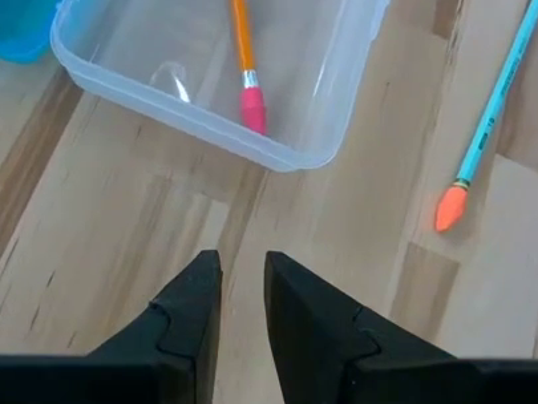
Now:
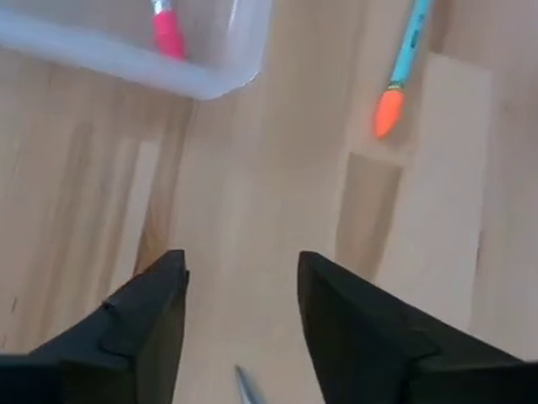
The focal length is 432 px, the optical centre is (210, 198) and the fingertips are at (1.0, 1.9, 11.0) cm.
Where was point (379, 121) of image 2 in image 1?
[441, 215]
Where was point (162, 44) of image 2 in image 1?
[247, 116]
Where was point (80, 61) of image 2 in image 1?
[168, 120]
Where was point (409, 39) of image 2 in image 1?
[478, 140]
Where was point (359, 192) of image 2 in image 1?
[414, 280]
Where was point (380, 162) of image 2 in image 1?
[438, 255]
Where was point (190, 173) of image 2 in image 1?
[255, 236]
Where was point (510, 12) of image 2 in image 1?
out of view
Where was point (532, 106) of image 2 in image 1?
out of view
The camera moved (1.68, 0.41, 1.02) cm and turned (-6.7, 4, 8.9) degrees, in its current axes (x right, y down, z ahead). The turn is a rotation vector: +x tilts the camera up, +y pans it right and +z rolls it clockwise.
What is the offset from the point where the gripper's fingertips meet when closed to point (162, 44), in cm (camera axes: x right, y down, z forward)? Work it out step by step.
Match in image 1: (247, 116)
Lens distortion: small
Without the rotation = (247, 116) rotated by (6.7, -4, -8.9) degrees = (200, 60)
Disparity in x = 200 − 162 = 38 px
Pixels from centre = 200 − 210 = -10 px
Depth = (focal length × move right − pixels from centre × move ahead) ÷ disparity = (432 × 1.68 − (-10) × 1.02) ÷ 38 = (725.76 − (-10.2)) ÷ 38 = 735.96 ÷ 38 = 19.4 cm
Right of the camera = (x − centre x) × depth ÷ focal length = (162 − 210) × 19.4 ÷ 432 = -2.2 cm
Down from the camera = (y − centre y) × depth ÷ focal length = (44 − 198) × 19.4 ÷ 432 = -6.9 cm
Offset = (right, down, depth) − fingertips = (-2.2, -6.9, 19.4) − (1.0, 1.9, 11.0) = (-3.2, -8.8, 8.4) cm
Would closing now pinch that exact spot? no
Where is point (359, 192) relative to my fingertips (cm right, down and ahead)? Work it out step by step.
Match in image 1: (414, 280)
Lens distortion: small, but the parallax is too slight for a reliable depth
Estimated depth ≈ 22.1 cm
Right of the camera = (x − centre x) × depth ÷ focal length = (359 − 210) × 22.1 ÷ 432 = 7.6 cm
Down from the camera = (y − centre y) × depth ÷ focal length = (192 − 198) × 22.1 ÷ 432 = -0.3 cm
Offset = (right, down, depth) − fingertips = (7.6, -0.3, 22.1) − (1.0, 1.9, 11.0) = (6.6, -2.2, 11.1) cm
Would closing now pinch that exact spot? no
